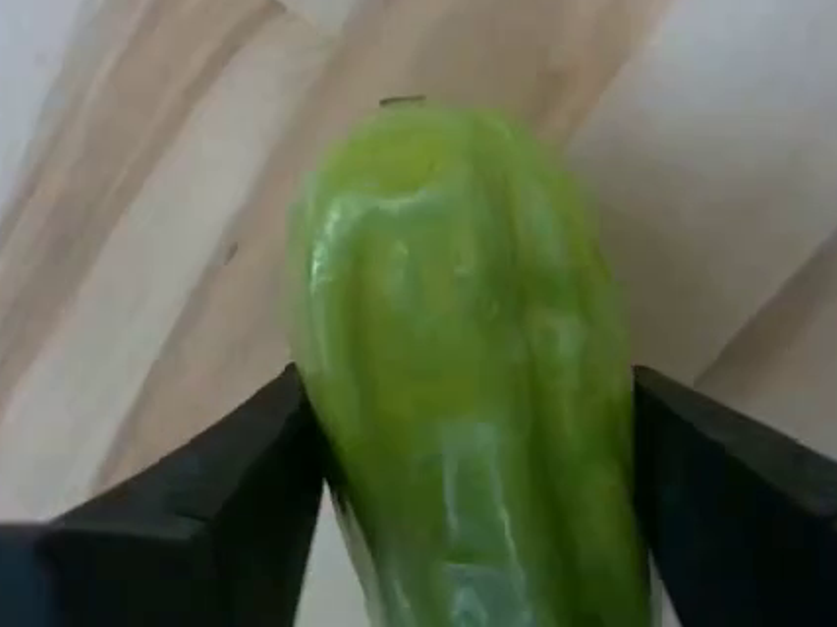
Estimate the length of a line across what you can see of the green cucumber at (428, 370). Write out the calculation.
Actual size ≈ 4.6 cm
Edge pixels: (303, 382), (628, 352)
Apparent size = √((628 - 303)² + (382 - 352)²) = 326 px
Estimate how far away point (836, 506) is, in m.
0.060
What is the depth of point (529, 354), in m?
0.083
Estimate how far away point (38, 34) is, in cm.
12.0
